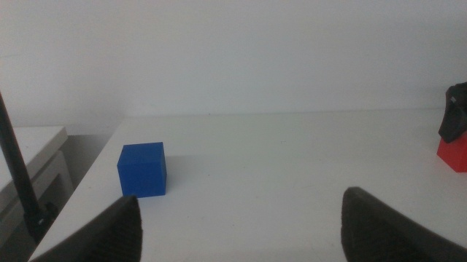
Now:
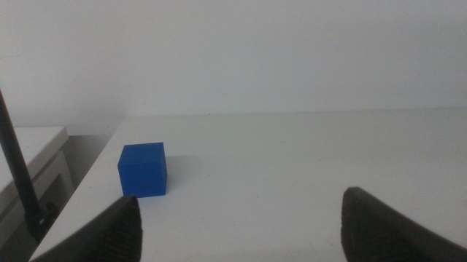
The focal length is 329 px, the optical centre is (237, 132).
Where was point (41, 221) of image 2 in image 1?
[40, 221]
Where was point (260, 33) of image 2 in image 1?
[260, 33]
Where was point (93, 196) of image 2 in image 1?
[92, 196]
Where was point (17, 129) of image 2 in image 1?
[17, 128]
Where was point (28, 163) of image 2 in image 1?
[27, 163]
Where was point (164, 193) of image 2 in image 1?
[164, 193]
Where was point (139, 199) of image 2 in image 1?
[139, 199]
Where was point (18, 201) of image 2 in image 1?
[18, 201]
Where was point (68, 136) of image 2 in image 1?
[68, 136]
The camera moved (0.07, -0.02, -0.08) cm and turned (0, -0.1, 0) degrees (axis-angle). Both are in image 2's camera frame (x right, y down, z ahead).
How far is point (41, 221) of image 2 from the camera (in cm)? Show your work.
Same point in image 1: (40, 221)
Lens distortion: small
Corrected for the turn = (40, 221) rotated by (0, 0.1, 0) degrees = (41, 221)
Disparity in x = 41 − 41 = 0 px, too small to triangulate
Estimated depth ≈ 45.2 cm
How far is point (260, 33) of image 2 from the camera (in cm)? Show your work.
Same point in image 1: (260, 33)
Lens distortion: small
Corrected for the turn = (260, 33) rotated by (0, 0.1, 0) degrees = (261, 33)
Disparity in x = 261 − 260 = 1 px, too small to triangulate
Estimated depth ≈ 58.7 cm
